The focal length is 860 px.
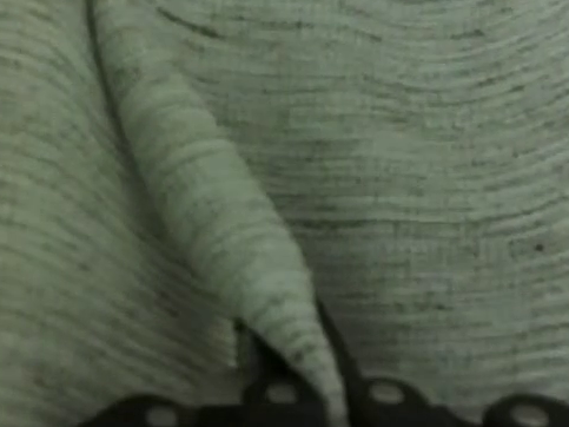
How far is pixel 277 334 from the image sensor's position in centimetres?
13.8

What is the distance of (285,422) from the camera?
0.117 meters

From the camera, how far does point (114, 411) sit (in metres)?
0.118

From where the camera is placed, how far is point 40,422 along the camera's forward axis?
0.429ft
